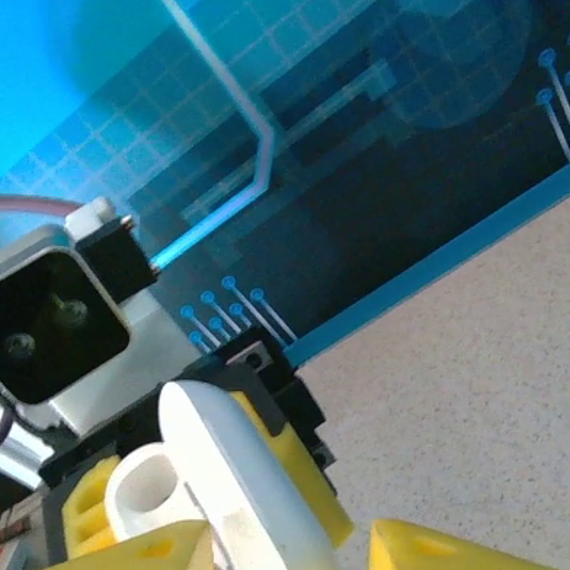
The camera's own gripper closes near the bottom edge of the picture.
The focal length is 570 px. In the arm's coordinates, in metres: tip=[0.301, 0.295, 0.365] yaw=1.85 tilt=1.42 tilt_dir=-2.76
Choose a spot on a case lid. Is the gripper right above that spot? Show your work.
Case lid: at (250, 505)
Where the gripper would land: (294, 551)
Offset right in the image: about -0.004 m
Offset up in the image: about 0.007 m
Image right, in the arm's axes = (cos(yaw), sin(yaw)) = (cos(1.85), sin(1.85)) = (-0.276, 0.961)
Image up, in the arm's axes = (-sin(yaw), cos(yaw)) = (-0.961, -0.276)
Move = offset right * image right + offset up * image up = -0.004 * (-0.276, 0.961) + 0.007 * (-0.961, -0.276) = (-0.006, -0.006) m
Goal = tip + move = (0.301, 0.295) + (-0.006, -0.006) = (0.295, 0.289) m
Distance to move = sqrt((-0.006)^2 + (-0.006)^2) = 0.008 m
Lined up (within 0.02 m)? 0.008 < 0.02, so yes
